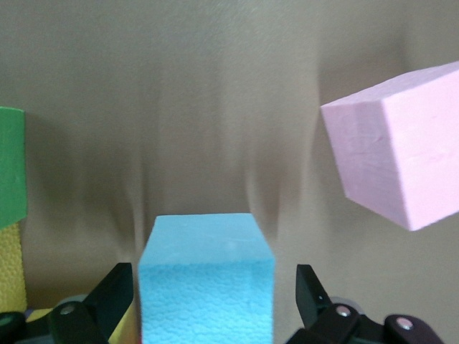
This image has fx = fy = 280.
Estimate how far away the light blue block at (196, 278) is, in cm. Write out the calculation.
Actual size ≈ 5.4 cm
Opposite edges: (139, 278), (273, 278)
Apparent size = 273 - 139 = 134 px
Distance from the camera = focal length × actual size / apparent size = 280 × 5.4 / 134 = 11.3 cm
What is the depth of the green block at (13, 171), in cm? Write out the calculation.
Actual size ≈ 6.1 cm
Opposite edges: (13, 109), (13, 223)
Apparent size = 223 - 109 = 114 px
Distance from the camera = focal length × actual size / apparent size = 280 × 6.1 / 114 = 15.0 cm
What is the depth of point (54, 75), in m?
0.150
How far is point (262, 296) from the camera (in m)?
0.116
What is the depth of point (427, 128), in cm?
11.8
